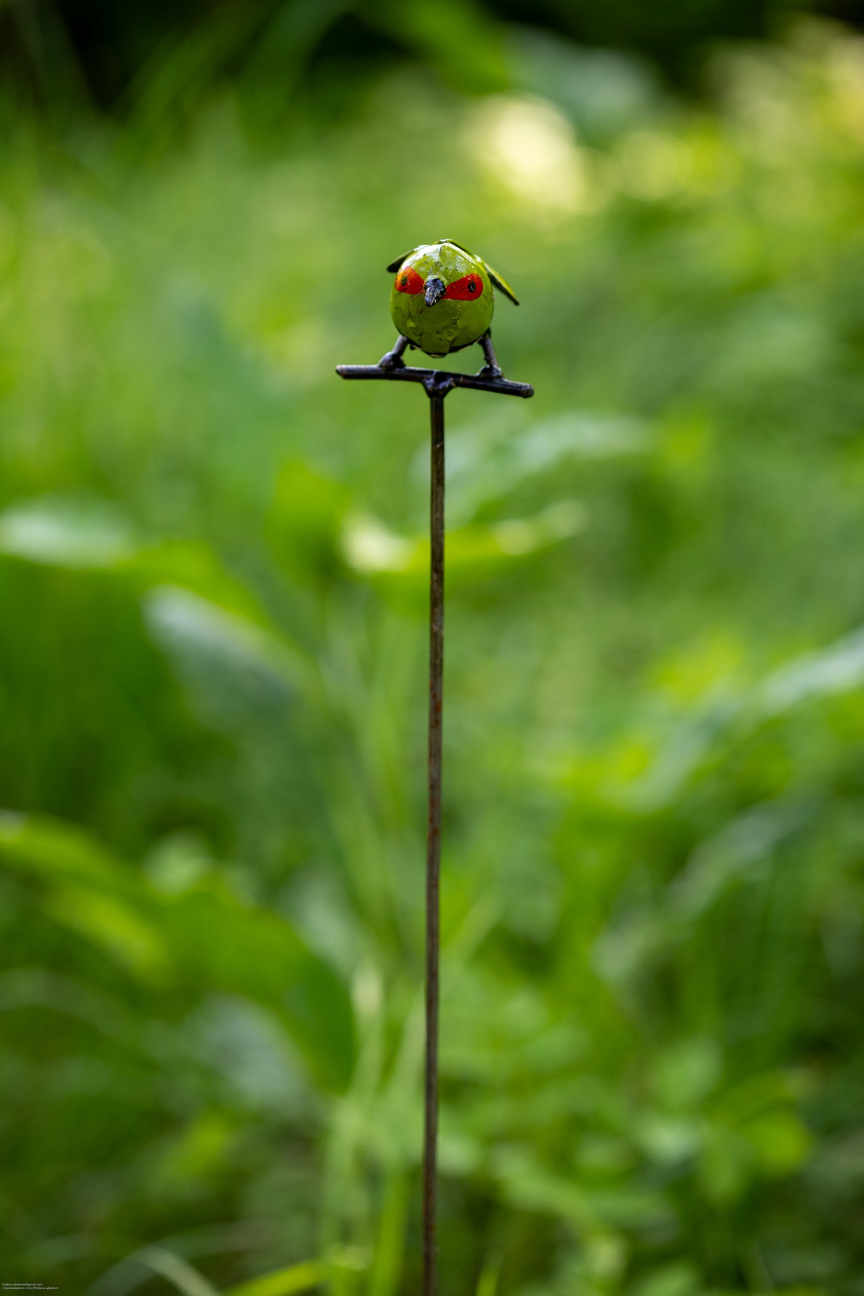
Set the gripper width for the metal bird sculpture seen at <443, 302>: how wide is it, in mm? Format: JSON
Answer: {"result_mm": 68}
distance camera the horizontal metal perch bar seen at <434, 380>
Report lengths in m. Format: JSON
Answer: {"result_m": 0.869}
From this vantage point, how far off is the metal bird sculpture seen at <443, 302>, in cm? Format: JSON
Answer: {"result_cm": 87.4}
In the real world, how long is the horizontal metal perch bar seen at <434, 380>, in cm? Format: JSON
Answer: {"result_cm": 10.8}
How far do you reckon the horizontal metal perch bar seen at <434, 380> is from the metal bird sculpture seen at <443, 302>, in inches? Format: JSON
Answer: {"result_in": 1.7}
